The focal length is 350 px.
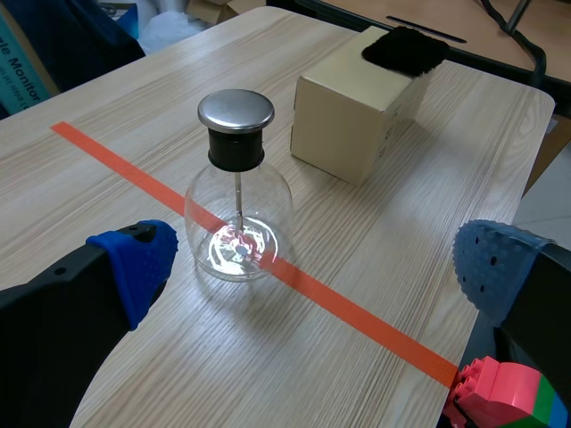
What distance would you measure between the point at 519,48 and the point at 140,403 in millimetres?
847

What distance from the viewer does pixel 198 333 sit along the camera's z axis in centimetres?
28.5

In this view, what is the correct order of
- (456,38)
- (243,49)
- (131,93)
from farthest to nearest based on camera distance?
(456,38) → (243,49) → (131,93)

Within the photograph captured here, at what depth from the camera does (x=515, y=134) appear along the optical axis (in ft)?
1.60

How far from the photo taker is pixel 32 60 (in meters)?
0.50

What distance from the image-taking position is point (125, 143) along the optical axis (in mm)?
432

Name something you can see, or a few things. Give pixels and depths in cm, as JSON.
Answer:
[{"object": "flask", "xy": [238, 228], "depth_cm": 27.2}, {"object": "toy block", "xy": [500, 401], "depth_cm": 23.3}]

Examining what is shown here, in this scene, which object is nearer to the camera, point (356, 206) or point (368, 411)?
point (368, 411)

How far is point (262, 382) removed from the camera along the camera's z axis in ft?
0.87

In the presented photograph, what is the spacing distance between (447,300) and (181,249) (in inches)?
9.92

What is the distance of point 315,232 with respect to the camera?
360 mm

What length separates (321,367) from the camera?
274 millimetres

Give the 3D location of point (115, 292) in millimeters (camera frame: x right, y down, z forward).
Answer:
(-43, 18, 88)

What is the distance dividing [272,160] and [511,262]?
357 mm

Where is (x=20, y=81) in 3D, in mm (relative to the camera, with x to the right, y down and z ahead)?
(-388, -203, 503)

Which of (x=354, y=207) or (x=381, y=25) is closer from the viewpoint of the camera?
(x=354, y=207)

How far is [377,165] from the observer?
0.43m

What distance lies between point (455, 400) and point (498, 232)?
0.23 meters
